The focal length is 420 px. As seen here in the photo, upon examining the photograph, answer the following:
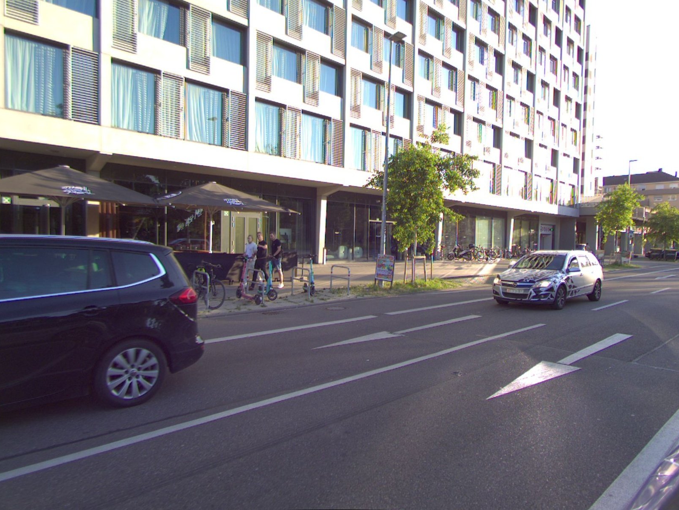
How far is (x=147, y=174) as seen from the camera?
702 inches

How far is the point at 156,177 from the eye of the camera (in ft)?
59.3

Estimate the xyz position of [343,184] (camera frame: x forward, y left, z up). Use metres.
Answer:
(22.37, -0.21, 3.62)

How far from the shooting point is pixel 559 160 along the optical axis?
41281 millimetres

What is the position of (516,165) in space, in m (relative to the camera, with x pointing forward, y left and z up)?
(35.15, -14.79, 7.17)

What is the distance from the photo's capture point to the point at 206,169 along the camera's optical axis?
1856 centimetres

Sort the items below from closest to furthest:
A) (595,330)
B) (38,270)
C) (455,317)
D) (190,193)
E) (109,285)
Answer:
(38,270)
(109,285)
(595,330)
(455,317)
(190,193)

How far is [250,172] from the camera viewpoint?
19197 mm

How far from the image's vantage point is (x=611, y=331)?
7.61 meters

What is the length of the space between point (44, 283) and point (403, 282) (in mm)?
13210

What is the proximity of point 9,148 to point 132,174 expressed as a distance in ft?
13.3

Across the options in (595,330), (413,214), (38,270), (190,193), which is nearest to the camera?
(38,270)

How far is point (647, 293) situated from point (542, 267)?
5.28 metres

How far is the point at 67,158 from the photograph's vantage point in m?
15.9

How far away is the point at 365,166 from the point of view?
23806 millimetres

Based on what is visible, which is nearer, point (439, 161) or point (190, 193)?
point (190, 193)

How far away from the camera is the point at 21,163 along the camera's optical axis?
49.2 ft

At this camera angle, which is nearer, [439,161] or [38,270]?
[38,270]

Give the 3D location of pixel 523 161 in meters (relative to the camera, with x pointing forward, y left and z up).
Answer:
(36.03, -15.76, 7.68)

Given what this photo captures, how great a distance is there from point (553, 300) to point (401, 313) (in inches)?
158

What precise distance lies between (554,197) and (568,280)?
34007mm

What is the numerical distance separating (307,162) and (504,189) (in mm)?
20059
